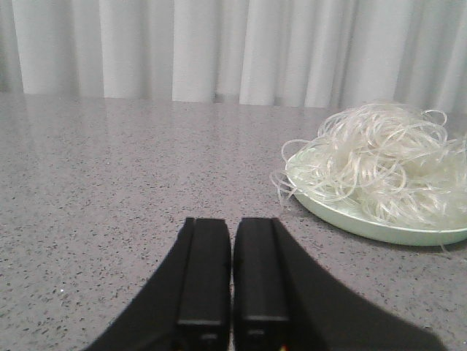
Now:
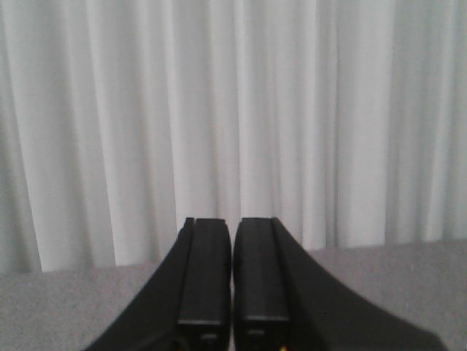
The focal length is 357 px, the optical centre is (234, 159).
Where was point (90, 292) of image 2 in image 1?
[75, 108]
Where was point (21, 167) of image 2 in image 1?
out of view
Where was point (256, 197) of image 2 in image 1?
[263, 36]
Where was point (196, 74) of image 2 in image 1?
out of view
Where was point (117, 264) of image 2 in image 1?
[106, 96]
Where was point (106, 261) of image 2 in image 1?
[94, 92]
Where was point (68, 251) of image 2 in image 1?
[53, 75]
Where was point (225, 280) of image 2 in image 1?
on the gripper
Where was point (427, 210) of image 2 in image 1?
[442, 76]
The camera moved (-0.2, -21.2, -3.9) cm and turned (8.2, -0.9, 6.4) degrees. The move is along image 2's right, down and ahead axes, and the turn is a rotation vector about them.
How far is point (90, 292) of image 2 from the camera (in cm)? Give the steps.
In image 1: (75, 108)
Lens distortion: small
Corrected for the turn = (75, 108) rotated by (-8.2, 0.9, -6.4) degrees = (81, 177)
Disparity in y = 177 − 292 = -115 px
Pixels from centre = 177 − 159 = 18 px
Depth = (focal length × move down − pixels from centre × move ahead) / disparity = (357 × (-21.2) − 18 × (-3.9)) / (-115) = (-7568.4 − (-70.2)) / (-115) = -7498.2 / (-115) = 65.2 cm
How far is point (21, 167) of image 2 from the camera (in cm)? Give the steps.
In image 1: out of view, so can't triangulate
Estimated depth ≈ 71.4 cm
